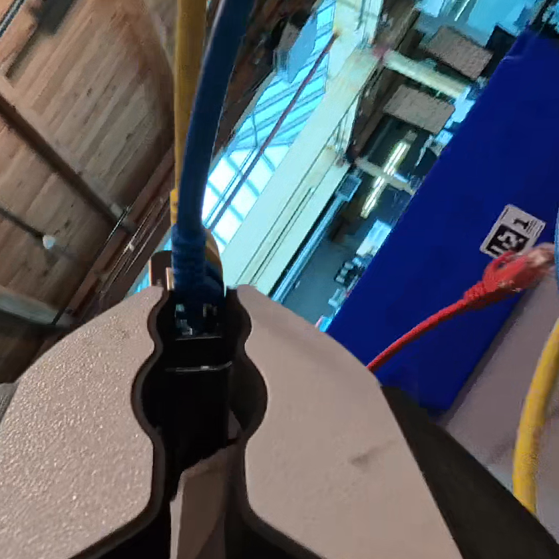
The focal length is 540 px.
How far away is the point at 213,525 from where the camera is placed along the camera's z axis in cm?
14.6

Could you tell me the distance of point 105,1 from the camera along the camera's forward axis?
3974mm

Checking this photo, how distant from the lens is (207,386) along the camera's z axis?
138 mm

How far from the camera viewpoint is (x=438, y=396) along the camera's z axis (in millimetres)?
406

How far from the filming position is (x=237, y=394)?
102 millimetres

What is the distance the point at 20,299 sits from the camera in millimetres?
4324
